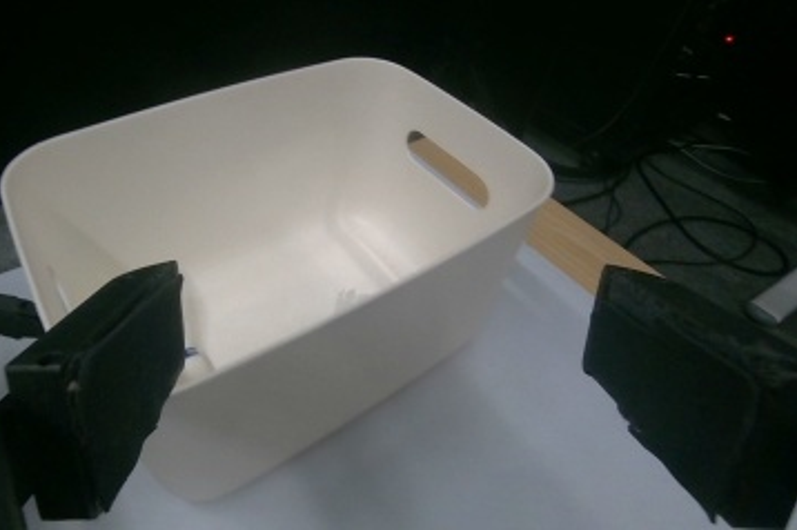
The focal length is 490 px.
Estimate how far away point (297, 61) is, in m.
1.326
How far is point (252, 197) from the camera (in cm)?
37.3
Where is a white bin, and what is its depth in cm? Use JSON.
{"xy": [341, 234], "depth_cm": 42.7}
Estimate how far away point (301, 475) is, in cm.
29.1
